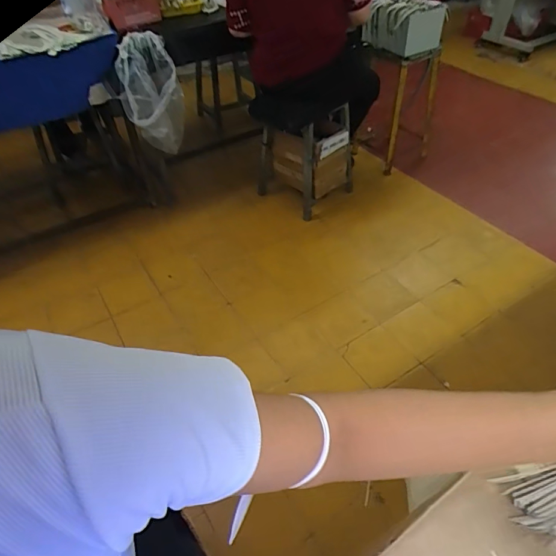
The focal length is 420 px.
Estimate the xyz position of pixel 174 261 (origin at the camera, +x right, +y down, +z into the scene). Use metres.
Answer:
(-0.422, -0.068, 1.716)

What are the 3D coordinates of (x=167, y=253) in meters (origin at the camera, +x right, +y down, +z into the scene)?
(-0.457, -0.101, 1.733)

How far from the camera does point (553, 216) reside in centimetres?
189.3

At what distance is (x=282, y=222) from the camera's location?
1.889 metres

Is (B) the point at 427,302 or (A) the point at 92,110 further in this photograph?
(A) the point at 92,110

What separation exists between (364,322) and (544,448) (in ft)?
3.914

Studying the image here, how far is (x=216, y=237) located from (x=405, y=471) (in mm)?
1550

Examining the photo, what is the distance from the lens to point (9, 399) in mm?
170

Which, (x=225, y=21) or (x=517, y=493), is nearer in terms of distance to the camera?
(x=517, y=493)

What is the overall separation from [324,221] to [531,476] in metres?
1.509

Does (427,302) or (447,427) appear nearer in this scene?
(447,427)

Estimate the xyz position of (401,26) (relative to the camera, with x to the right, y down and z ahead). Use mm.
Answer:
(515, -1052, 1755)

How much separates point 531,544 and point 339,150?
5.165 ft

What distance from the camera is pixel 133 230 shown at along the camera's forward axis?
1.772 metres

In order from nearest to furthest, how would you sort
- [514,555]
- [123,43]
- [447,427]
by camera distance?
[447,427] < [514,555] < [123,43]

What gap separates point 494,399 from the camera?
0.342 metres

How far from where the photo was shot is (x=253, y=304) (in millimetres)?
1627

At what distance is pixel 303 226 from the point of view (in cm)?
186.6

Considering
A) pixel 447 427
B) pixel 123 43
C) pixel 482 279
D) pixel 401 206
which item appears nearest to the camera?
pixel 447 427

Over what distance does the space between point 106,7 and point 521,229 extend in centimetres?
190.4

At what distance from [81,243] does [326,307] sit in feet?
3.781

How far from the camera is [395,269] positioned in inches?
64.79

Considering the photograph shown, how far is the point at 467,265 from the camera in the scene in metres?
1.697
